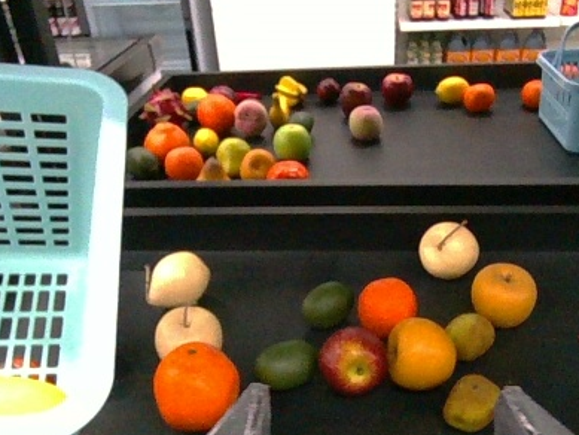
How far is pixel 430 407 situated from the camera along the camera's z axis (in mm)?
669

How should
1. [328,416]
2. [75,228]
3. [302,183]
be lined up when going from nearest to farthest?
[75,228]
[328,416]
[302,183]

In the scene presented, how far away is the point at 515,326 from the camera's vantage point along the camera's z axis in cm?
80.4

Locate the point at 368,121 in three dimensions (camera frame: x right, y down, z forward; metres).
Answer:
(0.218, -0.261, 1.648)

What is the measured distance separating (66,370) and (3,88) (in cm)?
23.1

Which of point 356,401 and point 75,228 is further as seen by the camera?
point 356,401

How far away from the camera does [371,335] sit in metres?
0.713

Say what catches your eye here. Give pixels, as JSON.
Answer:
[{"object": "shelf", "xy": [567, 243]}]

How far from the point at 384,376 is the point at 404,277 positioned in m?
0.269

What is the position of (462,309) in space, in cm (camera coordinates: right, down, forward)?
(25.7, 13.6, 85.9)

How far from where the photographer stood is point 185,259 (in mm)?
896

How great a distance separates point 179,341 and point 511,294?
0.442 meters

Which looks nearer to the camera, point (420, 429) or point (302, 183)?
point (420, 429)

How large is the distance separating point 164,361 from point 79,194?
0.236m

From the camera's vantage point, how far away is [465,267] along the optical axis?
911 mm

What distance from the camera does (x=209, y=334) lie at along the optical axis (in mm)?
735

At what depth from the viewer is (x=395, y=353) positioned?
2.278 ft

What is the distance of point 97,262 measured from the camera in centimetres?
35.5
